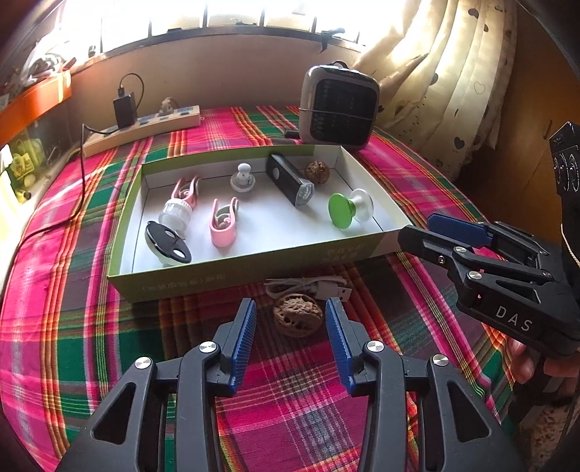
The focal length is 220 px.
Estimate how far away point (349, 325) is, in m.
0.092
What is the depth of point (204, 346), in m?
0.076
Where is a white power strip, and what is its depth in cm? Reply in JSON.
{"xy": [152, 125], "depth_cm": 30.5}
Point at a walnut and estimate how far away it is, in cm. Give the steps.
Location: (297, 312)
Edges: (298, 293), (298, 337)
Apparent size = 337 - 293 = 44 px
Real size ~ 2.7 cm
Depth = focal length * real size / apparent size = 220 * 2.7 / 44 = 13.5 cm
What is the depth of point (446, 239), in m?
0.110
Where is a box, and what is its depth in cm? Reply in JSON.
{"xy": [281, 240], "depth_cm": 19.0}
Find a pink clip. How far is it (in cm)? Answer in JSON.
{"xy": [222, 225], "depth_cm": 18.0}
